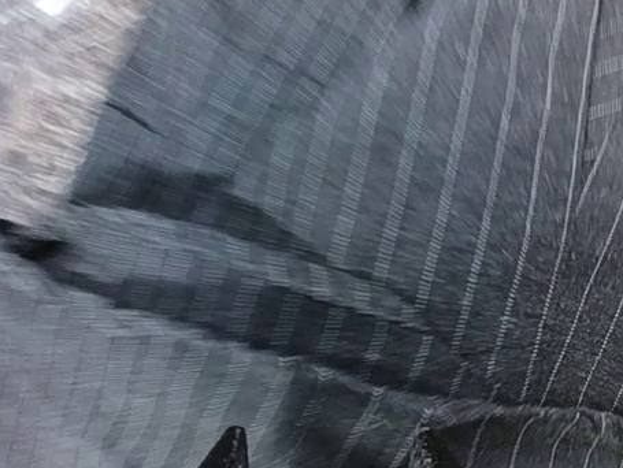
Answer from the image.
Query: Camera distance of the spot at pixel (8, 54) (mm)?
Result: 209 millimetres.
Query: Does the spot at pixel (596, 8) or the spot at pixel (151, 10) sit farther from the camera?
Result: The spot at pixel (151, 10).
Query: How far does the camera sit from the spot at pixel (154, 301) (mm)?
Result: 134 millimetres.
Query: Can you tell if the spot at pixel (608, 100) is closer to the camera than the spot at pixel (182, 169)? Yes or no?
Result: Yes.
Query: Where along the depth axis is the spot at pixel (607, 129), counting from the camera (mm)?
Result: 118 millimetres.
